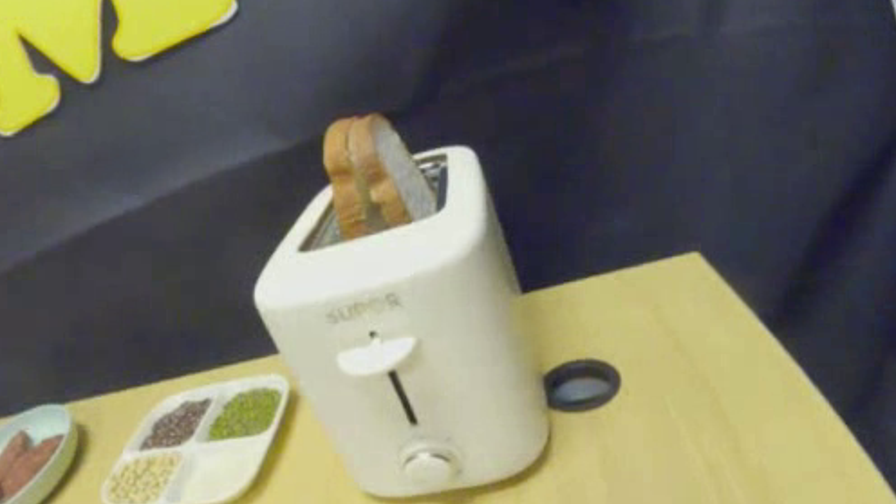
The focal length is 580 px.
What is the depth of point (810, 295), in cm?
59.1
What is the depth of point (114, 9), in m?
0.431
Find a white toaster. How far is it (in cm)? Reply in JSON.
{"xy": [383, 302], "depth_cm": 25.2}
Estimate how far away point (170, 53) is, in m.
0.463
